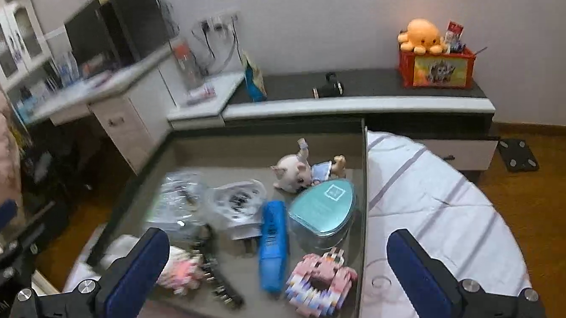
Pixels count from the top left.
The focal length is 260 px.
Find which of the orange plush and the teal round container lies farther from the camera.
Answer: the orange plush
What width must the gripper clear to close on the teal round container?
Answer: about 6.5 cm
